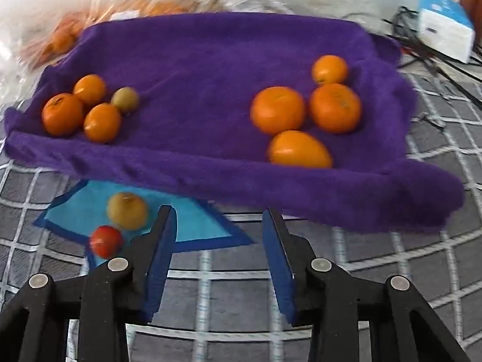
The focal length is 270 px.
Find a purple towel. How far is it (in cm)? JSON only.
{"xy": [213, 65], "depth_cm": 27.6}
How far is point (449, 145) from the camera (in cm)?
17.1
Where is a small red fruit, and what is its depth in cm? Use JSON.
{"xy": [106, 239], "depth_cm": 15.5}
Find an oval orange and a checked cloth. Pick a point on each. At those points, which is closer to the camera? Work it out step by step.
Oval orange: at (301, 148), depth ≈ 16.7 cm
Checked cloth: at (213, 350), depth ≈ 12.0 cm
Depths: 12.0 < 16.7
Closer: checked cloth
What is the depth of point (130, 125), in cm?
23.3
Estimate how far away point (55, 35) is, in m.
0.350
